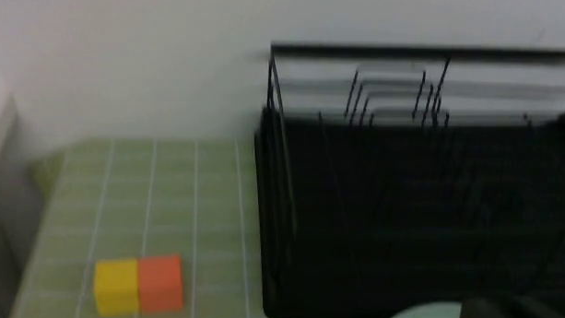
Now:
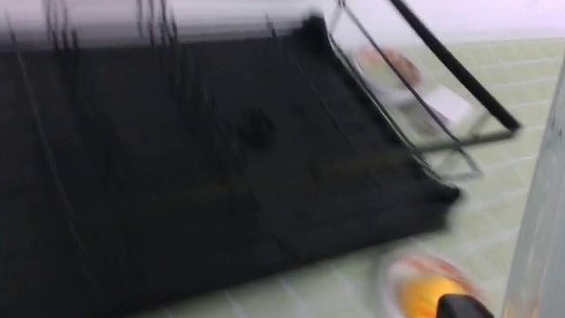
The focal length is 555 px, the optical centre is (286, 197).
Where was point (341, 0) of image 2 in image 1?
out of view
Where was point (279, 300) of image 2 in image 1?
out of view
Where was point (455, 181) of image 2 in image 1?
out of view
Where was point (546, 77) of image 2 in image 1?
out of view
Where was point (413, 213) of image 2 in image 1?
out of view
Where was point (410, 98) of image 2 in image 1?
out of view
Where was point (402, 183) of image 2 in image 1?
out of view
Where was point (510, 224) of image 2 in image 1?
out of view
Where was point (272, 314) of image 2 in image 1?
out of view
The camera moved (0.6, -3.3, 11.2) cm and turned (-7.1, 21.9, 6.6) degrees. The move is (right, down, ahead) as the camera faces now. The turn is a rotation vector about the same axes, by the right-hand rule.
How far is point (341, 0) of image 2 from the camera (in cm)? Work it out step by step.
Match in image 1: out of view, so can't triangulate
Estimated depth ≈ 69.5 cm
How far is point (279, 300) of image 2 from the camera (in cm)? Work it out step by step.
Match in image 1: out of view, so can't triangulate
Estimated depth ≈ 47.7 cm
